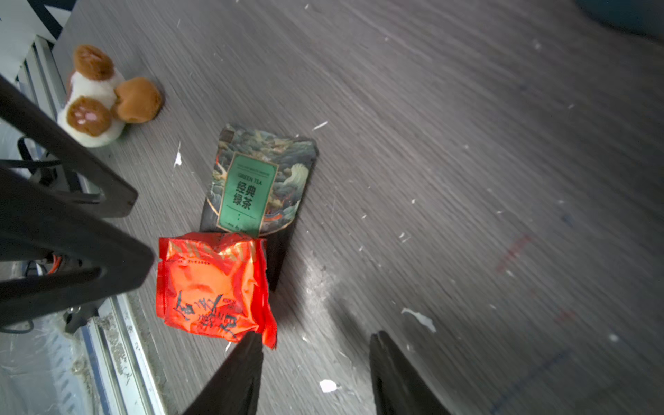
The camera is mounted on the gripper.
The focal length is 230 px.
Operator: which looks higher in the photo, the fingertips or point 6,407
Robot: In the photo, the fingertips appear higher than point 6,407.
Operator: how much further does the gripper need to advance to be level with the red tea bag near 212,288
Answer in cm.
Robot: Still 3.6 centimeters.
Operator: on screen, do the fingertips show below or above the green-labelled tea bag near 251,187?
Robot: In the shot, the fingertips are below the green-labelled tea bag near 251,187.
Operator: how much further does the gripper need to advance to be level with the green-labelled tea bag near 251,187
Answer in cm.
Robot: Still 7.0 centimeters.
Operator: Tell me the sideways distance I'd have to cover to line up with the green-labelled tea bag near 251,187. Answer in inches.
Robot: Probably 1.8 inches left.
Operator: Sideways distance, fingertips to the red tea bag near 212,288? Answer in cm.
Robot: Should be 6.3 centimeters left.
